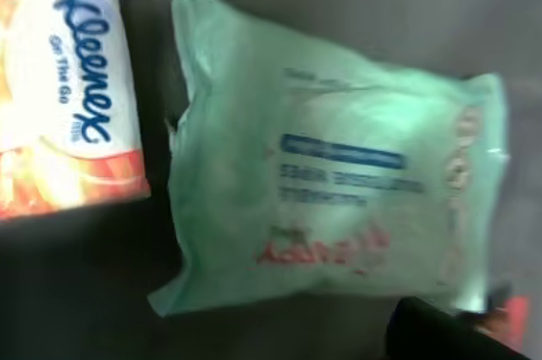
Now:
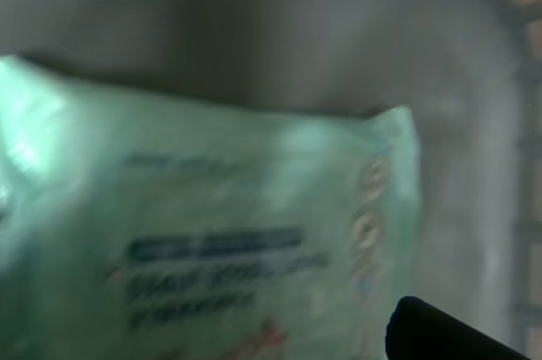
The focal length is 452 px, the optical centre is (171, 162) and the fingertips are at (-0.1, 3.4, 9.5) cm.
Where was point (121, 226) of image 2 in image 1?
[276, 121]
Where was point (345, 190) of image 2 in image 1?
[443, 130]
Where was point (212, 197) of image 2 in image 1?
[342, 114]
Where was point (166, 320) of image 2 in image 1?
[303, 200]
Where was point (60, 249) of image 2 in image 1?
[230, 131]
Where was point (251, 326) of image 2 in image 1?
[362, 225]
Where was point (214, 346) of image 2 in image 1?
[334, 233]
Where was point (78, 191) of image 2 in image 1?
[246, 90]
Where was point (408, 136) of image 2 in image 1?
[498, 97]
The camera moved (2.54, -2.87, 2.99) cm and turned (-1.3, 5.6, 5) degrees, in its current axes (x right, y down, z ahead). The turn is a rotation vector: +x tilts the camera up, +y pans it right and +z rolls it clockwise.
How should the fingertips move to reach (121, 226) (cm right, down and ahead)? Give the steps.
Same point in image 1: (276, 121)
Lens distortion: small
Without the rotation = (276, 121) rotated by (1.3, -5.6, -5) degrees = (226, 104)
Parallax in y = 104 − 226 = -122 px
Pixels from centre = 104 − 162 = -58 px
Depth = (focal length × move down − pixels from centre × move ahead) / parallax = (452 × (-2.87) − (-58) × 2.99) / (-122) = (-1297.24 − (-173.42)) / (-122) = -1123.82 / (-122) = 9.2 cm
Right of the camera = (x − centre x) × depth / focal length = (121 − 171) × 9.2 / 452 = -1.0 cm
Down from the camera = (y − centre y) × depth / focal length = (226 − 162) × 9.2 / 452 = 1.3 cm
Offset = (right, down, depth) − fingertips = (-1.0, 1.3, 9.2) − (-0.1, 3.4, 9.5) = (-0.9, -2.1, -0.3) cm
Between the fingers? no
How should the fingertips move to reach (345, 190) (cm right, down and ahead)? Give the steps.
Same point in image 1: (443, 130)
Lens distortion: small
Without the rotation = (443, 130) rotated by (1.3, -5.6, -5) degrees = (383, 101)
Parallax in y = 101 − 190 = -89 px
Pixels from centre = 101 − 162 = -61 px
Depth = (focal length × move down − pixels from centre × move ahead) / parallax = (452 × (-2.87) − (-61) × 2.99) / (-89) = (-1297.24 − (-182.39)) / (-89) = -1114.85 / (-89) = 12.5 cm
Right of the camera = (x − centre x) × depth / focal length = (345 − 171) × 12.5 / 452 = 4.8 cm
Down from the camera = (y − centre y) × depth / focal length = (190 − 162) × 12.5 / 452 = 0.8 cm
Offset = (right, down, depth) − fingertips = (4.8, 0.8, 12.5) − (-0.1, 3.4, 9.5) = (4.9, -2.6, 3.0) cm
Between the fingers? no
